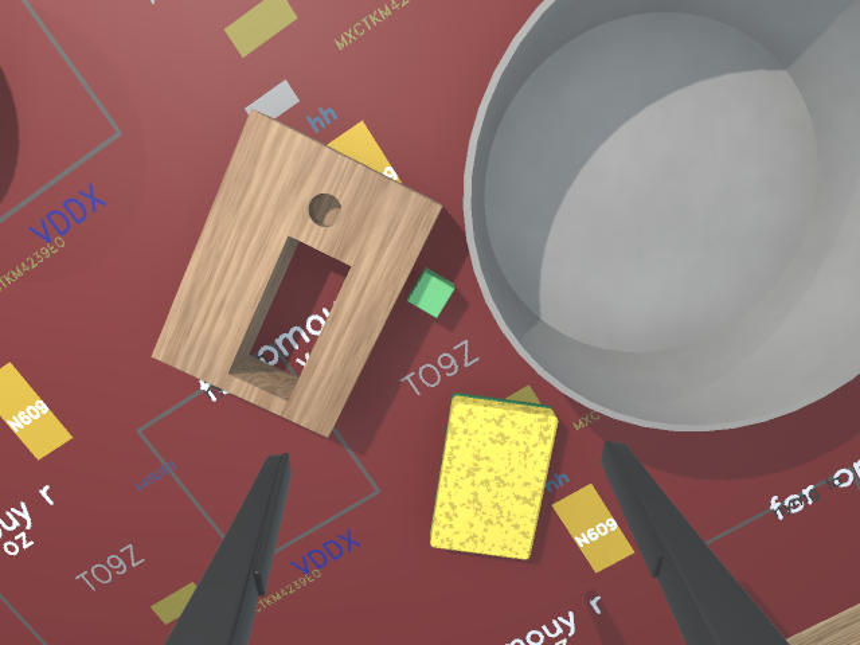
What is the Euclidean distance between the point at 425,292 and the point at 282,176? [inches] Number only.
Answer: 4
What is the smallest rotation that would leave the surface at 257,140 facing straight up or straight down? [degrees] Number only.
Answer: 0
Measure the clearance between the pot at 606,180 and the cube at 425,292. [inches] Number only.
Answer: 1
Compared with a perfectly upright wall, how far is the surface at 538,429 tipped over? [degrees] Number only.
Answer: 90
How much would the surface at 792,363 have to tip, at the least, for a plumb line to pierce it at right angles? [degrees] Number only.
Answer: 84
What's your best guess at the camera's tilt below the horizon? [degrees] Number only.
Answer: 77
